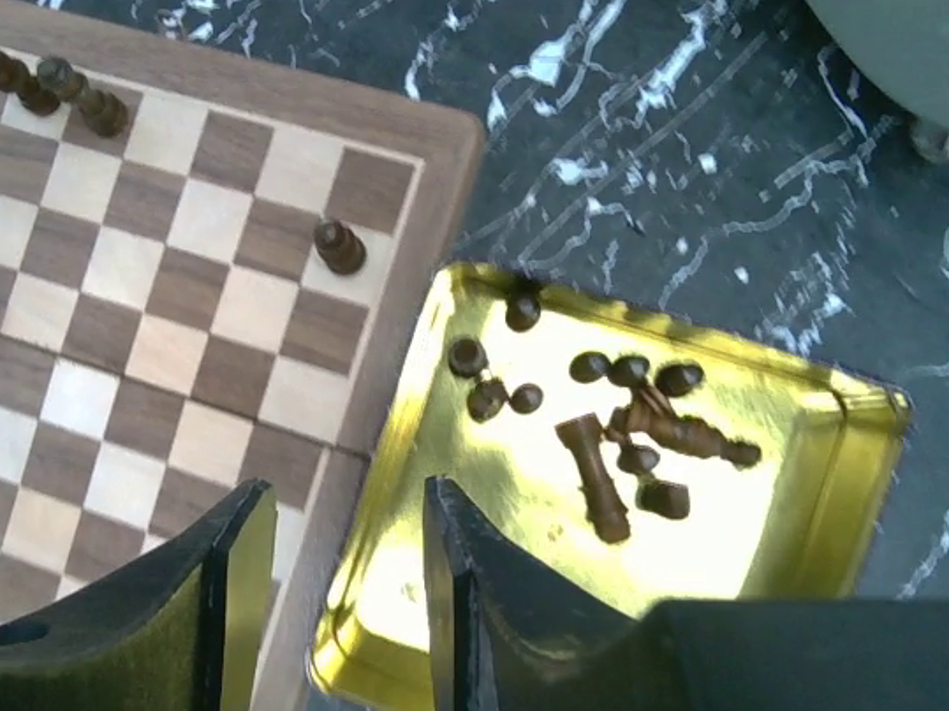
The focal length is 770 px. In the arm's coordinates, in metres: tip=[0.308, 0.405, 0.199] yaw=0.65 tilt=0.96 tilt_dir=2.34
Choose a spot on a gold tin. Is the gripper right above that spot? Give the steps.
Gold tin: at (375, 629)
Where the gripper would land: (426, 477)
Gap right in the picture ≈ -0.025 m
Gap up in the picture ≈ -0.064 m
Picture right, in the arm's axes = (cos(yaw), sin(yaw)) = (cos(0.65), sin(0.65)) = (0.796, 0.605)
Picture up, in the arm's axes = (-sin(yaw), cos(yaw)) = (-0.605, 0.796)
Move = gap right × picture right + gap up × picture up = -0.025 × (0.796, 0.605) + (-0.064) × (-0.605, 0.796) = (0.019, -0.066) m
Target = tip + move = (0.308, 0.405) + (0.019, -0.066) = (0.327, 0.339) m
Length of the move = √(0.019² + (-0.066)²) = 0.069 m
Lined up (within 0.02 m)? 0.069 ≥ 0.02, so no
